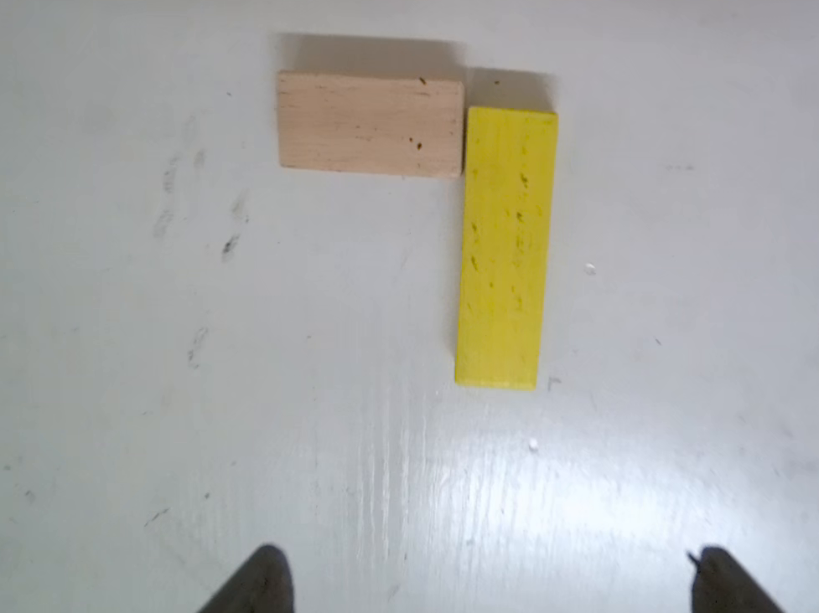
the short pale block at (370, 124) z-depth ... 177 mm
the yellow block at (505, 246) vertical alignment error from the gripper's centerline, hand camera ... 8 mm up
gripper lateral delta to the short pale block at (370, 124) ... 39 mm to the left
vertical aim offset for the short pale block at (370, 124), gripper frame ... 44 mm up
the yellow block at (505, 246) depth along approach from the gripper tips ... 105 mm
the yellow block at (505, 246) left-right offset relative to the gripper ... 4 mm to the right
